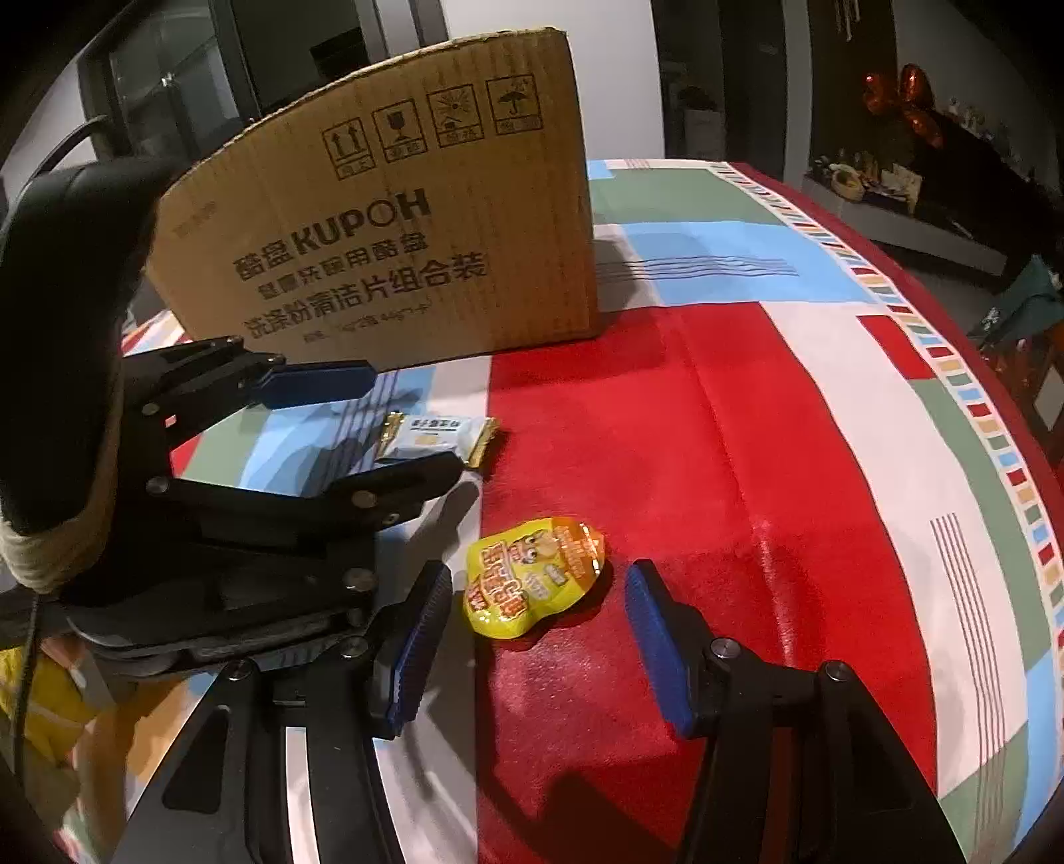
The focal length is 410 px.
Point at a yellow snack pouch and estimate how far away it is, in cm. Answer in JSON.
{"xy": [532, 575], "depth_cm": 11.4}
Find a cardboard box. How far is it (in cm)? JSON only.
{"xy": [399, 246], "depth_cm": 14.9}
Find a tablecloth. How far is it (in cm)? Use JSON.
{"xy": [765, 413], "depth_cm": 15.7}
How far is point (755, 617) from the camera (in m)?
0.11
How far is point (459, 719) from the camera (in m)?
0.10
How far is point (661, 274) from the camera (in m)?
0.23
